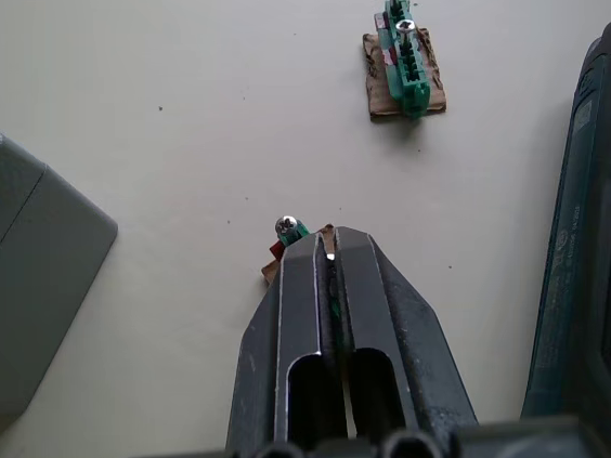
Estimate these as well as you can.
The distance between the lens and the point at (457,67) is 16.3 cm.
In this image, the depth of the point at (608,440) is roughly 8.3 cm.
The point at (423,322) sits 6.6 cm from the camera.
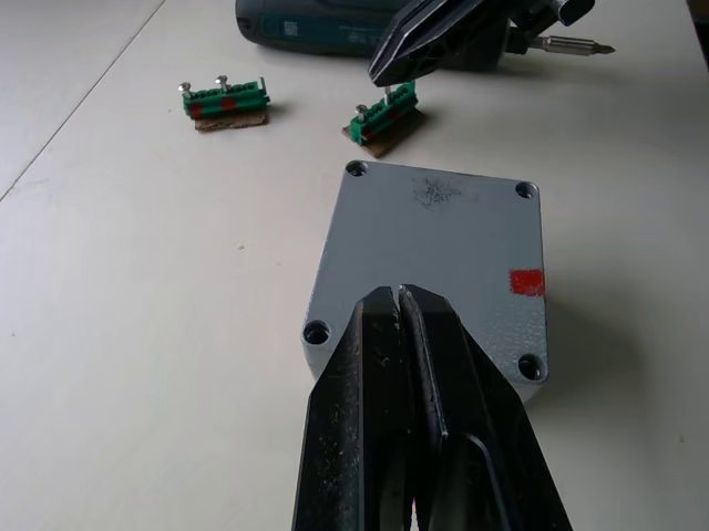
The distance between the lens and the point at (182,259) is 21.2 cm.
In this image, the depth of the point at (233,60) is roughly 29.5 cm.
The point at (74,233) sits 22.2 cm from the camera.
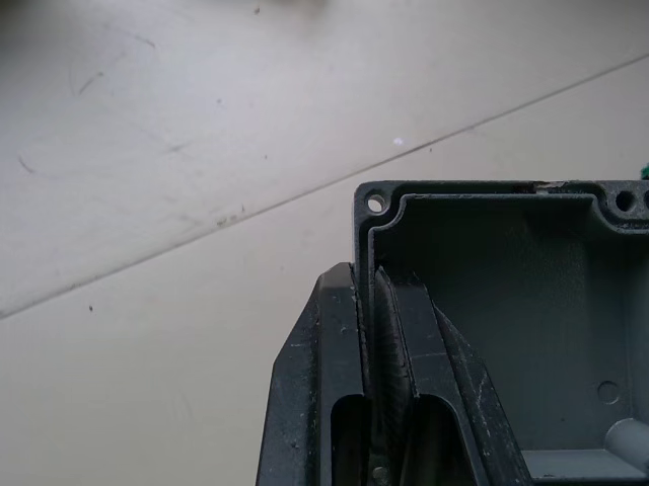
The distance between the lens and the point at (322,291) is 7.9 cm.
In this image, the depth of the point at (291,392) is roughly 6.0 cm.
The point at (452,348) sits 6.6 cm from the camera.
